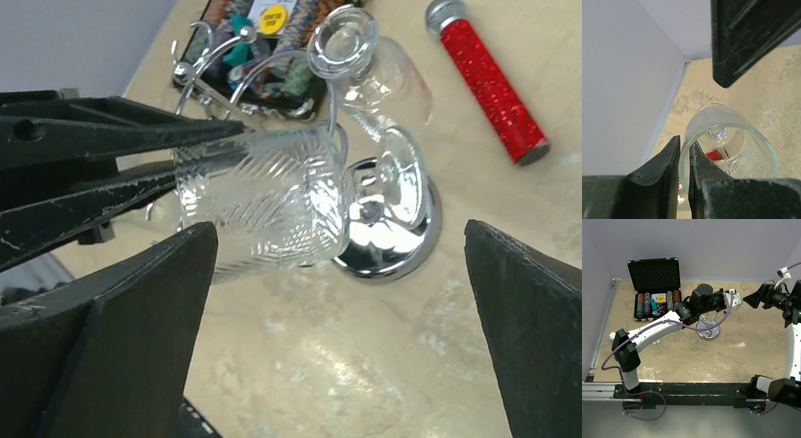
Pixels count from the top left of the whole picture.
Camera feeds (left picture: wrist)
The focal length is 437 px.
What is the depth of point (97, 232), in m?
0.220
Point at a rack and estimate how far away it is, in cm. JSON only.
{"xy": [400, 239], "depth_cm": 47.4}
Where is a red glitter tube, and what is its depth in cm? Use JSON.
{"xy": [488, 78], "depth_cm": 46.7}
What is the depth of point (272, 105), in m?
0.599
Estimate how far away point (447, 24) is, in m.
0.505
